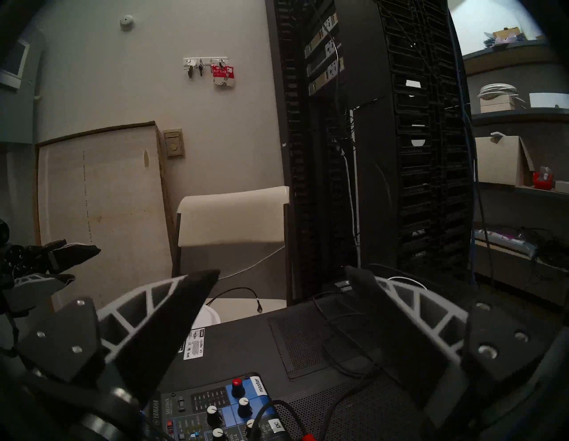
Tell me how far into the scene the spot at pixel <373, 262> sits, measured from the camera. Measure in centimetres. 55.3 centimetres
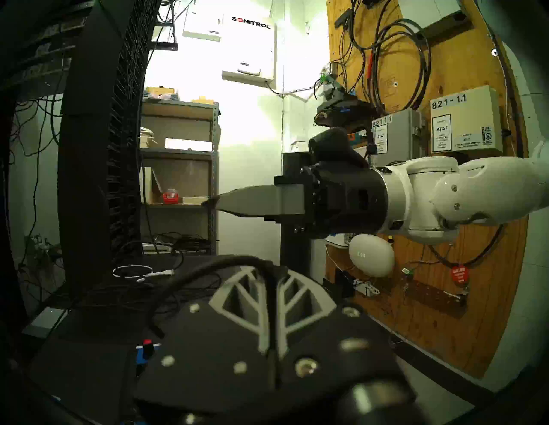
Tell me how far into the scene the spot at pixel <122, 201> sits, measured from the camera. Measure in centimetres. 60.3 centimetres
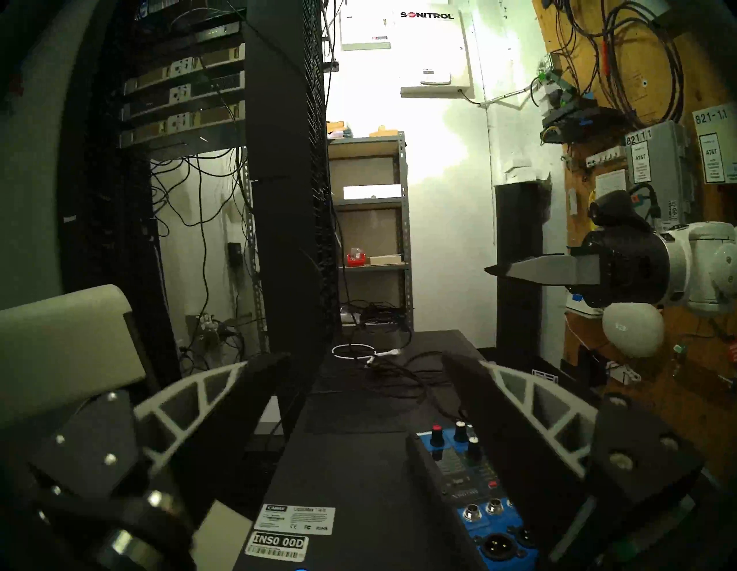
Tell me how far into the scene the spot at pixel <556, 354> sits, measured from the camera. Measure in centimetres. 158.2 centimetres
